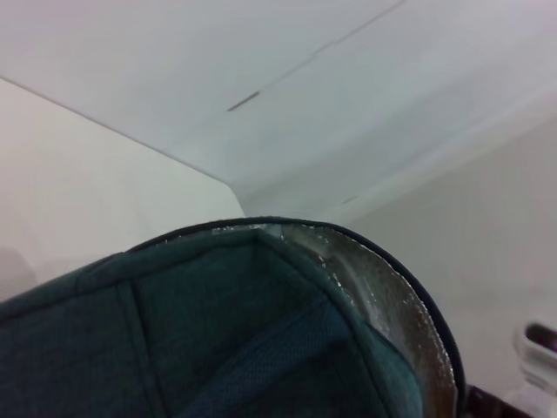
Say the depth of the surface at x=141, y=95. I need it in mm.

Approx. 521 mm.

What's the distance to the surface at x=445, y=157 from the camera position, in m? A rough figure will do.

Approx. 1.28 m.

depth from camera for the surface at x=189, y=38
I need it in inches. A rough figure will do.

Approx. 19 in.

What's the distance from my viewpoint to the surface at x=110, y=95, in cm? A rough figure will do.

Approx. 50 cm.

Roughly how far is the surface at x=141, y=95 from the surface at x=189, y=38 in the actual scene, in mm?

Approx. 84 mm.

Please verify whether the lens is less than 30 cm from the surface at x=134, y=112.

No.

